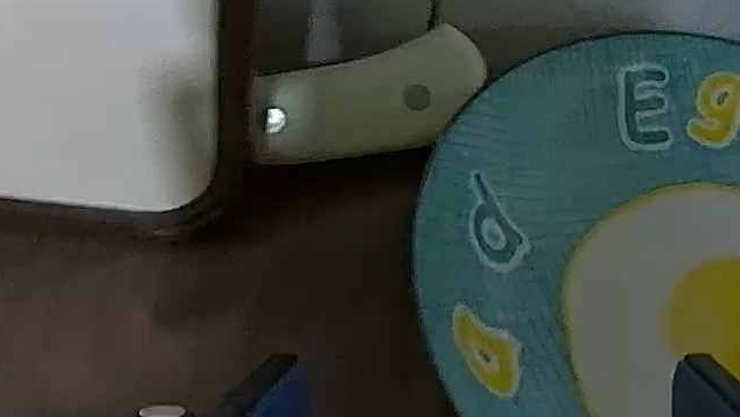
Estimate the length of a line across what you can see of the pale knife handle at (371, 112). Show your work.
Physical span ≈ 2.7 cm
Opposite edges: (356, 60), (383, 153)
Span in the image = sqrt((383 - 356)^2 + (153 - 60)^2) = 97 px
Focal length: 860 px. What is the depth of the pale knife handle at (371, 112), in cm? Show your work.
Depth = focal length * physical span / span in the image = 860 * 2.7 / 97 = 23.9 cm
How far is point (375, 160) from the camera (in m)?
0.252
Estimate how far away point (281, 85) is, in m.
0.232
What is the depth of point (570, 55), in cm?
25.9
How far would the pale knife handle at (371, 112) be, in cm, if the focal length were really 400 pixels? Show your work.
Depth = focal length * physical span / span in the image = 400 * 2.7 / 97 = 11.1 cm
